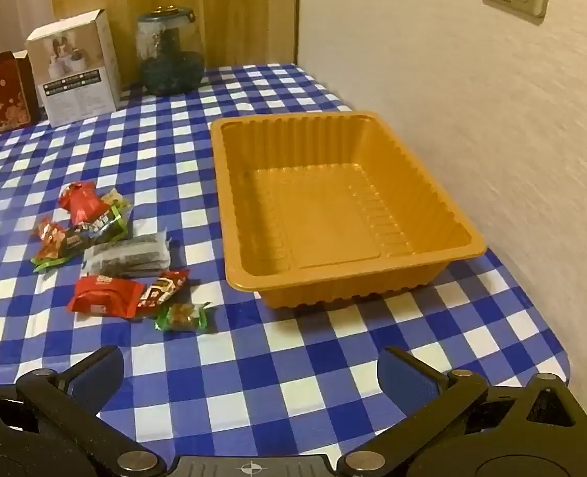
1. How far is the spot at (253, 43) from me, looking through this camera? (Unit: centimetres) Digits only.
77.5
2. Is the camera more than 30 cm away from the spot at (514, 242)?
yes
3. quick check: the spot at (162, 290) or the spot at (10, 149) closer to cam?
spot at (162, 290)
4. Now determine: the spot at (80, 395) or the spot at (336, 176), which is farther from the camera?
spot at (336, 176)
